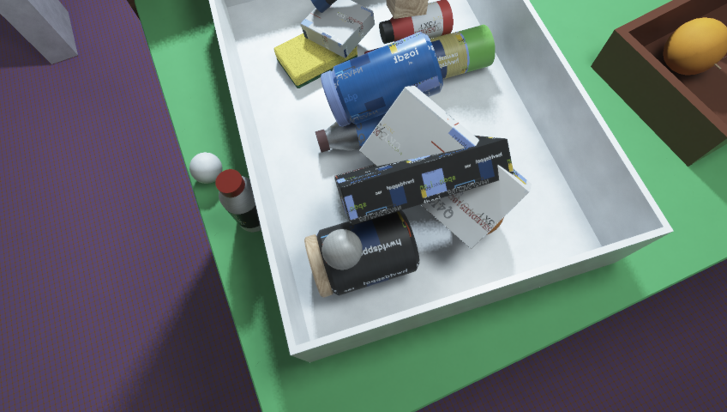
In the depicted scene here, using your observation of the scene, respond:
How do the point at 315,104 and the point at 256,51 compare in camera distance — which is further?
the point at 256,51

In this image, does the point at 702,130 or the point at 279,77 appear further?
the point at 279,77

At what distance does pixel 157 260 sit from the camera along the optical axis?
141.7 centimetres

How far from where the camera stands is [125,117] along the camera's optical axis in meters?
1.64

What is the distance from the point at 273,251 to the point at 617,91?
21.72 inches

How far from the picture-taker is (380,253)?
1.595ft

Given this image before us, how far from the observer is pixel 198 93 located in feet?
2.23

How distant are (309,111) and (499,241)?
0.33 m

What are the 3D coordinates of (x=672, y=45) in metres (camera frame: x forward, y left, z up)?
(0.619, -0.438, 0.227)

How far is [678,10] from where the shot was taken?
0.63 m

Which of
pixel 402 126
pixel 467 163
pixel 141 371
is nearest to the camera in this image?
pixel 467 163

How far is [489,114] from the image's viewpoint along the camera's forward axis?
640 millimetres

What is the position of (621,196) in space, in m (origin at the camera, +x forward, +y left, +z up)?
(0.494, -0.291, 0.010)

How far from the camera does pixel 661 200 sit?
0.58 meters

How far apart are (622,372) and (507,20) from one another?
1.09 meters

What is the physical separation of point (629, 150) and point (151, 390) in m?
1.33

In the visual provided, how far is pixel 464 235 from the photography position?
0.48 m

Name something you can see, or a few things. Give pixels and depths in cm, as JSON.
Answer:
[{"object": "sponge", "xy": [307, 59], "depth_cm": 65.9}, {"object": "ball", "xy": [205, 167], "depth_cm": 58.2}, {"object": "bottle", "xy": [238, 199], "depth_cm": 50.6}, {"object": "jar", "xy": [376, 260], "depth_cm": 48.7}]
